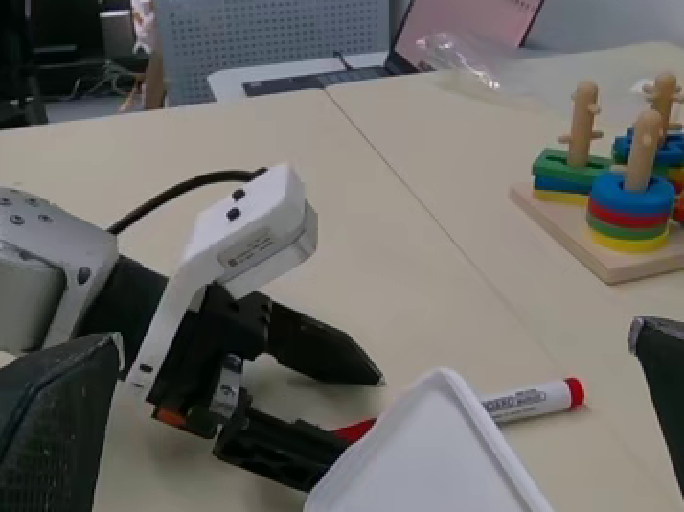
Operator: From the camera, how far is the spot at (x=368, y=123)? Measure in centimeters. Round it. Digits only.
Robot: 70
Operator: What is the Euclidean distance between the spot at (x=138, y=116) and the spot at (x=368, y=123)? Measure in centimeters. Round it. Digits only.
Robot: 22
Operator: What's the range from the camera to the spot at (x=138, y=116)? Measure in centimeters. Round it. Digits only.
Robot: 73
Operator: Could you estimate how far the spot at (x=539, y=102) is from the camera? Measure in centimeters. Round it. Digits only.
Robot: 71
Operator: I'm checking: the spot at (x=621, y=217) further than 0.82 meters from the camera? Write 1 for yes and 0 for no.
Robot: 0
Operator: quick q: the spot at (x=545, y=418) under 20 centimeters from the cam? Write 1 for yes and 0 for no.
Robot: 0
